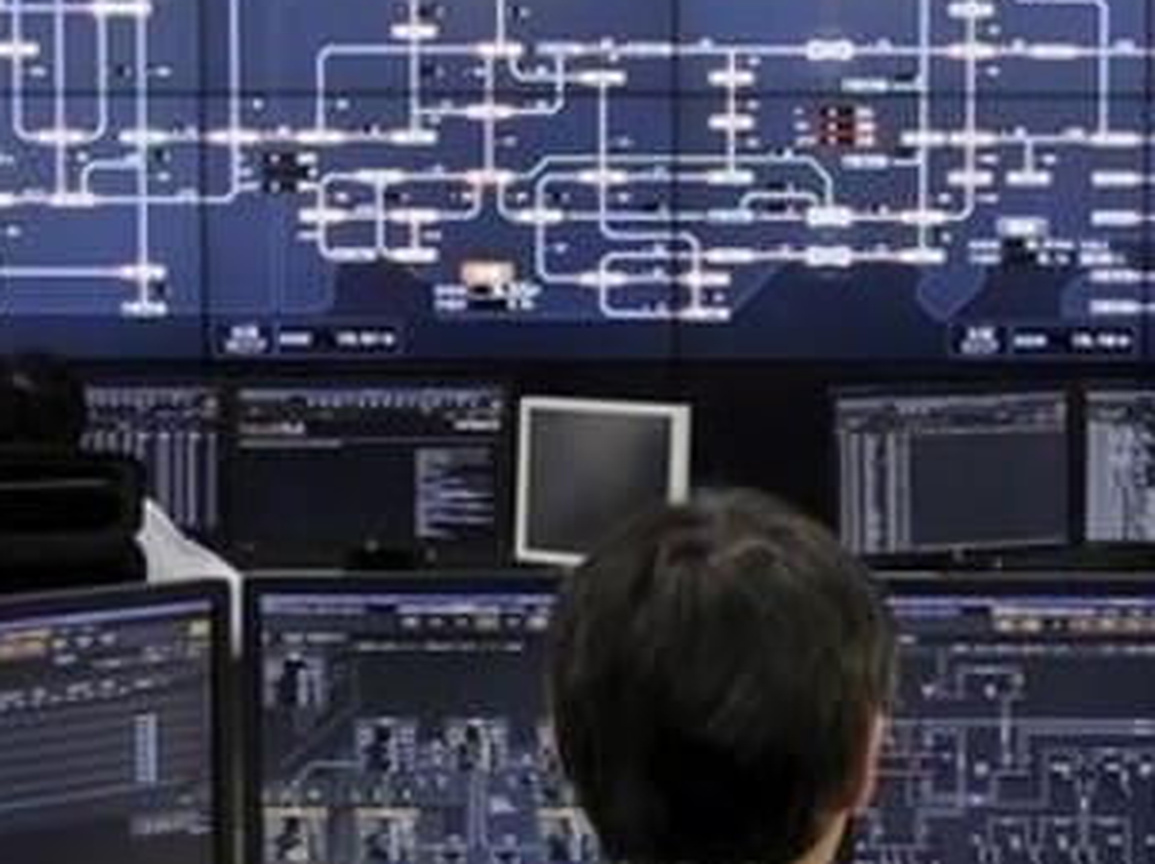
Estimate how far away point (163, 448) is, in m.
6.125
